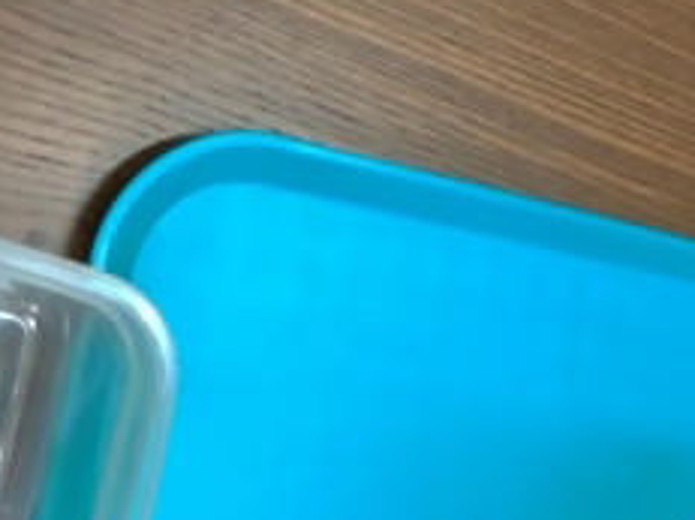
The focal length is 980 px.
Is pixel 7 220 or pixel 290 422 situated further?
pixel 290 422

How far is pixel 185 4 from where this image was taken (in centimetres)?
30.0

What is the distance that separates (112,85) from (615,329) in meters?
0.202

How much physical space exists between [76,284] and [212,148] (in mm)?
115

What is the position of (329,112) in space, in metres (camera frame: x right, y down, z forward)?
(-0.006, -0.048, 0.320)

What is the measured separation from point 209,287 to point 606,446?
16.6 centimetres

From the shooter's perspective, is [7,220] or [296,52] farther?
[296,52]

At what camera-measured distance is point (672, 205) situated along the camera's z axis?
381 millimetres

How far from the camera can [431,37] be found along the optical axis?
13.23 inches

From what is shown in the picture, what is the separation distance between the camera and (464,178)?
0.341 m

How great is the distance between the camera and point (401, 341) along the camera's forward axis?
1.081ft

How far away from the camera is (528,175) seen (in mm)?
352

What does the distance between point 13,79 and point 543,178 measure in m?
0.184

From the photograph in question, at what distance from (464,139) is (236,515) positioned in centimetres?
14.8

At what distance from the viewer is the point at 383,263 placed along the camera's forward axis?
32.7 cm

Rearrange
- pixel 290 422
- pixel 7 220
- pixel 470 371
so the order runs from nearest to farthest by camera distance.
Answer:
pixel 7 220, pixel 290 422, pixel 470 371

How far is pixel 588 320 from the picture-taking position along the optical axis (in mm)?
362

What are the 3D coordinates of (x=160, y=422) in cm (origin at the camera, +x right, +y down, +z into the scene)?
(-3.6, 3.2, 18.9)

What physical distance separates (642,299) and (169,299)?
18.3cm

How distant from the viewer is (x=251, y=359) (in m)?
0.307

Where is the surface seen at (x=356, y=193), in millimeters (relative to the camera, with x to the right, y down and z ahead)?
(3, -21, 318)

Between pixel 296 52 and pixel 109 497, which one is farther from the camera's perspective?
pixel 296 52

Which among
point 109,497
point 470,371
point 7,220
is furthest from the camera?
point 470,371
